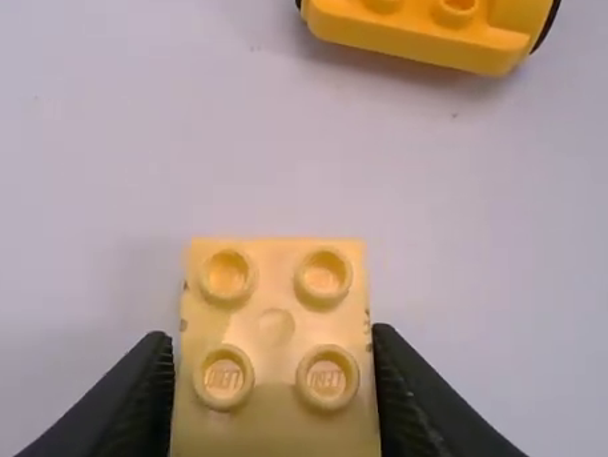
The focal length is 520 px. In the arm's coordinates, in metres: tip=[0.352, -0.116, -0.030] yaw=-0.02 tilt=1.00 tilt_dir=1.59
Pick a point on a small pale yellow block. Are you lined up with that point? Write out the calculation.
Small pale yellow block: at (274, 324)
Going straight down, the gripper lands at: (269, 356)
Offset right in the picture ≈ 0.002 m
Offset up in the picture ≈ 0.003 m
Picture right, in the arm's axes = (cos(yaw), sin(yaw)) = (cos(-0.02), sin(-0.02)) = (1.000, -0.020)
Picture up, in the arm's axes = (-sin(yaw), cos(yaw)) = (0.020, 1.000)
Move = offset right * picture right + offset up * picture up = 0.002 * (1.000, -0.020) + 0.003 * (0.020, 1.000) = (0.002, 0.003) m
Target = tip + move = (0.352, -0.116) + (0.002, 0.003) = (0.354, -0.113) m
Length of the move = sqrt(0.002^2 + 0.003^2) = 0.004 m
Lined up (within 0.02 m)? 0.004 < 0.02, so yes
